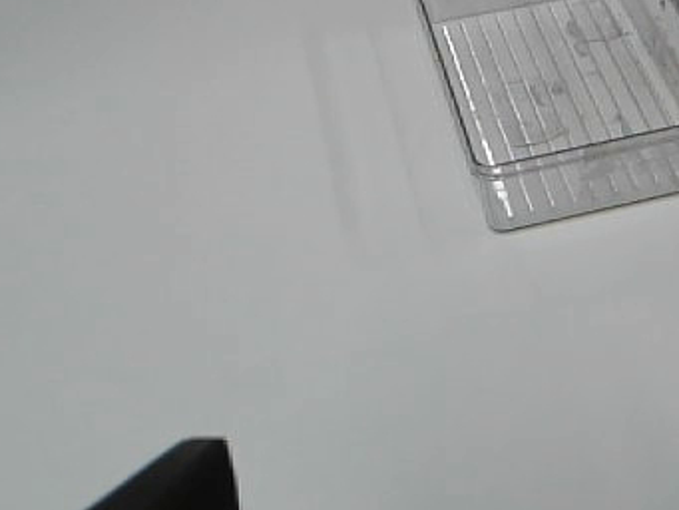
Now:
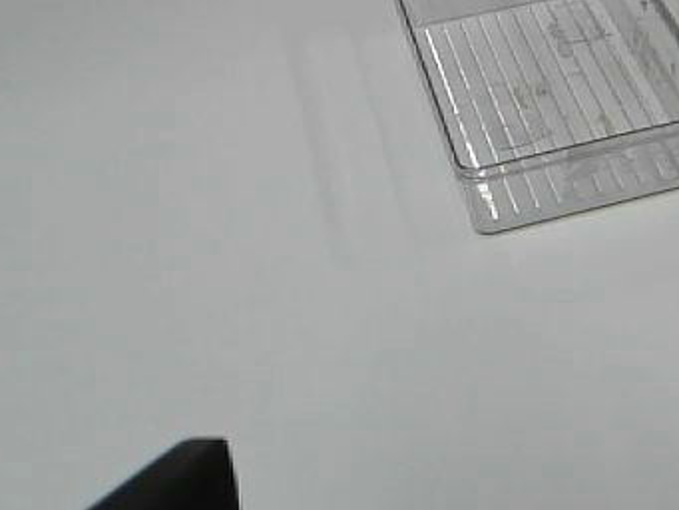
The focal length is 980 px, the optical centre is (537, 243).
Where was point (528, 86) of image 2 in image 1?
[545, 84]
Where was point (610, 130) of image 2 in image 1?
[626, 130]
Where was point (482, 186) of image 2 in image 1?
[498, 183]
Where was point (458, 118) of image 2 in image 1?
[475, 115]
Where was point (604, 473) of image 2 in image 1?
[615, 473]
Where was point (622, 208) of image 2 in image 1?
[637, 208]
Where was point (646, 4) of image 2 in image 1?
[664, 4]
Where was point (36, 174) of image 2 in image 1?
[55, 163]
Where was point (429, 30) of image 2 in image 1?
[446, 27]
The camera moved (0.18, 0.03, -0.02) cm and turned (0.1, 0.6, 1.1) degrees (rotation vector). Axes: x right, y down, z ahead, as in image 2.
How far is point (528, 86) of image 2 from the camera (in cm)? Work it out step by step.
In image 1: (545, 84)
Lens distortion: small
Corrected for the turn = (545, 84) rotated by (-0.1, -0.6, -1.1) degrees = (532, 86)
Parallax in x = 532 - 528 = 4 px, too small to triangulate
Depth ≈ 54.7 cm
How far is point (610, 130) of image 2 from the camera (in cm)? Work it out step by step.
In image 1: (626, 130)
Lens distortion: small
Corrected for the turn = (626, 130) rotated by (-0.1, -0.6, -1.1) degrees = (613, 130)
Parallax in x = 613 - 610 = 3 px, too small to triangulate
Depth ≈ 52.1 cm
